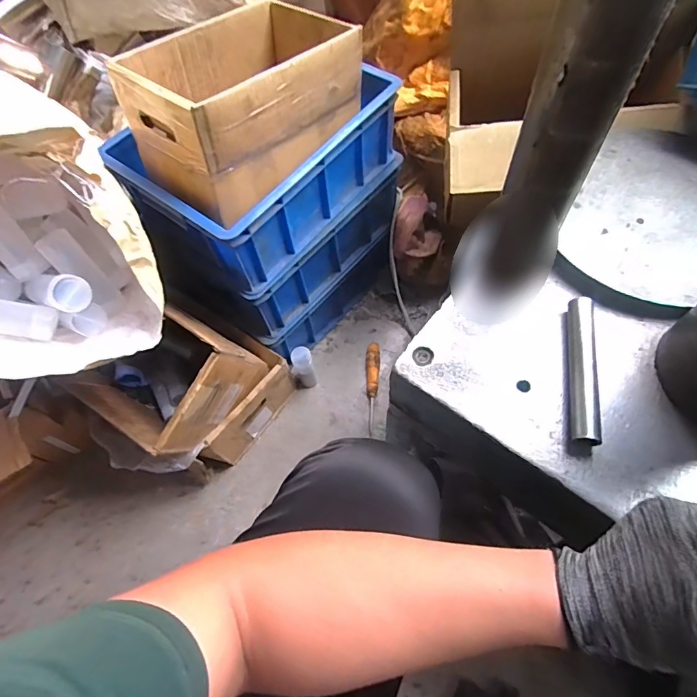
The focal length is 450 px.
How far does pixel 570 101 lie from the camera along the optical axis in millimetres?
316

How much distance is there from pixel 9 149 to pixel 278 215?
315mm

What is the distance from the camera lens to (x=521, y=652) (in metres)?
0.692

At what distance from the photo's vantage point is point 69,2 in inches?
35.22

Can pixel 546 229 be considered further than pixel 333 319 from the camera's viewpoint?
No

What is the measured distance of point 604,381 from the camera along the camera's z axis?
445mm

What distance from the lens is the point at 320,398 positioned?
0.932m

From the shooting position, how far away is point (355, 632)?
0.292 m

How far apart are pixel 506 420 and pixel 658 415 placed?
13.7 centimetres

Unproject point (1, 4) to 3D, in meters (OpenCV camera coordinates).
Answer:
(-0.806, -0.798, 1.045)

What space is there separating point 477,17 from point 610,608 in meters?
0.679

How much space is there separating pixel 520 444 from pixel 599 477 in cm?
7.1

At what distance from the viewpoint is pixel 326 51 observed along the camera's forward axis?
616 millimetres

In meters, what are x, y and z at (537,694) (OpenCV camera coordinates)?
(0.281, 0.515, 0.671)

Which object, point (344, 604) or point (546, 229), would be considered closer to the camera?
point (344, 604)

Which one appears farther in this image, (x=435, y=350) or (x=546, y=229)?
(x=435, y=350)

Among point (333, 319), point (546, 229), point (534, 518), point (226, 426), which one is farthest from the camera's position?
point (333, 319)

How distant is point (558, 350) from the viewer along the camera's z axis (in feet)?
1.522

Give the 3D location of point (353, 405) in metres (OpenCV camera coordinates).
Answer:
(0.010, 0.115, 0.918)

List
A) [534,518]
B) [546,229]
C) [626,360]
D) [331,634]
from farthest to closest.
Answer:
1. [534,518]
2. [626,360]
3. [546,229]
4. [331,634]

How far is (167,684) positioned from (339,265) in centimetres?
74.6

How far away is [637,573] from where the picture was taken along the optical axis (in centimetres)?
25.9

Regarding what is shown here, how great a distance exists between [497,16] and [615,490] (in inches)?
23.36
